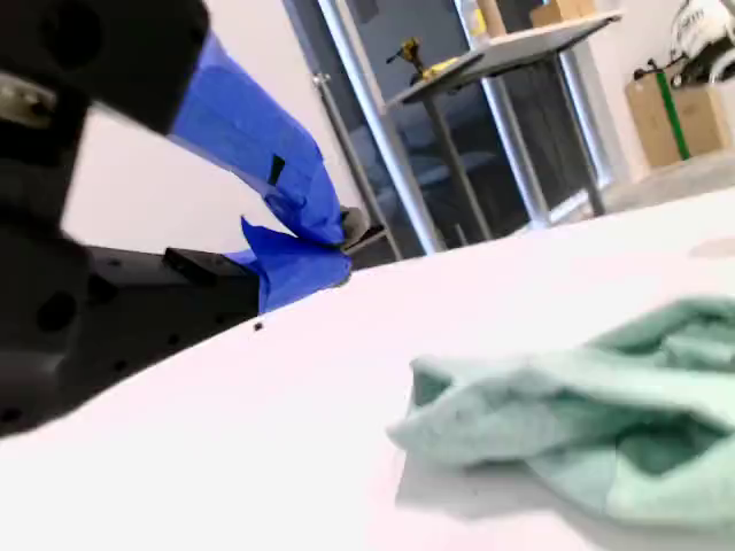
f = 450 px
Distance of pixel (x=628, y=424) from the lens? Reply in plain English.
Estimated at 18.9cm.

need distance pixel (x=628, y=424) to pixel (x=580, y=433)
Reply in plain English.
Straight line: 2.0cm.

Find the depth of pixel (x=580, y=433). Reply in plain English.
It's 19.3cm away.

